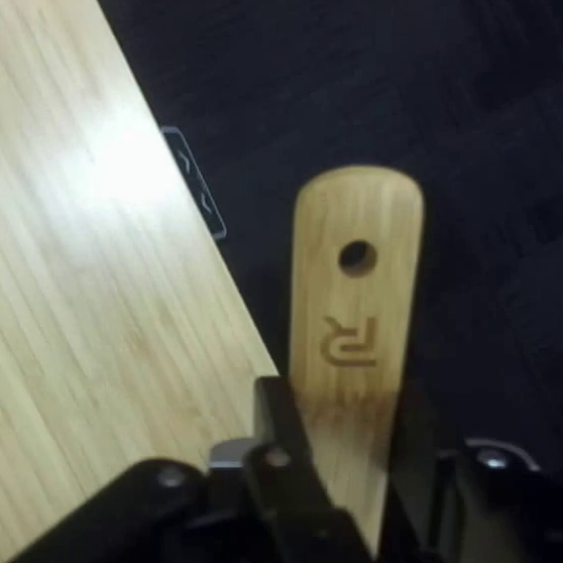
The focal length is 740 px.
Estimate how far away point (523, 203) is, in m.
1.203
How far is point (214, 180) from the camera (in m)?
1.152
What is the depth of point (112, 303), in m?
0.290
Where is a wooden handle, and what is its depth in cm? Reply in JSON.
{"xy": [359, 207], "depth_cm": 15.1}
